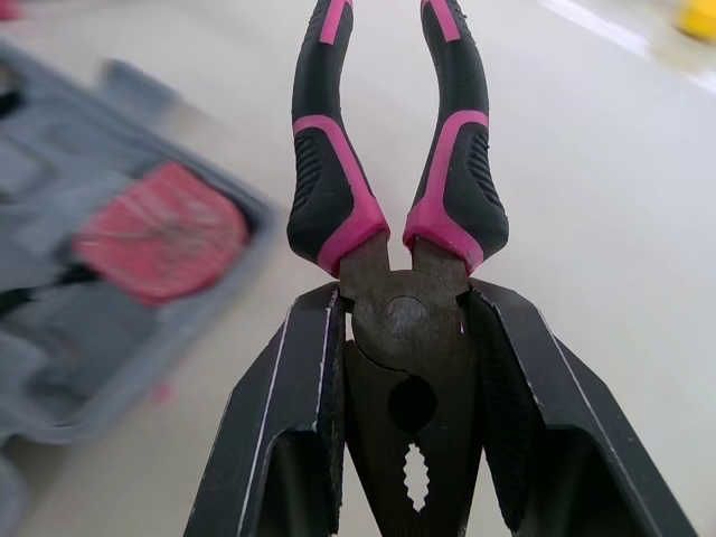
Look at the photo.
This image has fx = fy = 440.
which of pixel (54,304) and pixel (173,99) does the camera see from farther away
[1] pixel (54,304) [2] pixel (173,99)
[2]
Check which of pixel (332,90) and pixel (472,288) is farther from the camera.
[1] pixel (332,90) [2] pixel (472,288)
[1]
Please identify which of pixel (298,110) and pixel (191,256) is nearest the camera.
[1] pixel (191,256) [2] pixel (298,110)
[2]
